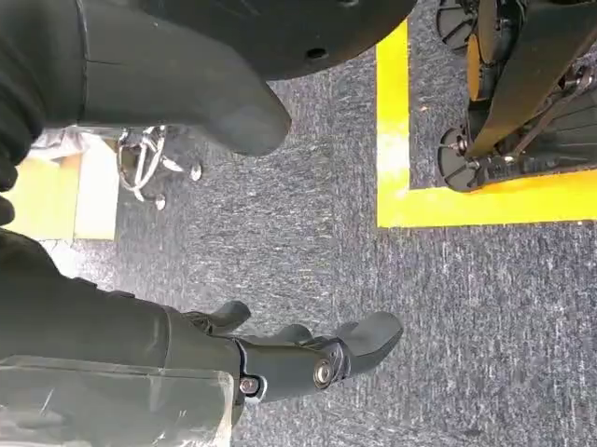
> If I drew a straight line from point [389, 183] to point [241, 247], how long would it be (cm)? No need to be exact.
Approximately 41 cm.
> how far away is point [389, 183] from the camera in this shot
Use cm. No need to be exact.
Around 70 cm.
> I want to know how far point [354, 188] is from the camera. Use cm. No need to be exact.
It's about 75 cm away.
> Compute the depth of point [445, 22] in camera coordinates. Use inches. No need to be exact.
Roughly 25 in from the viewpoint.
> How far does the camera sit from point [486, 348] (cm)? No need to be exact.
It's roughly 58 cm from the lens.
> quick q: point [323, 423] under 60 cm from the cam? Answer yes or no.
no
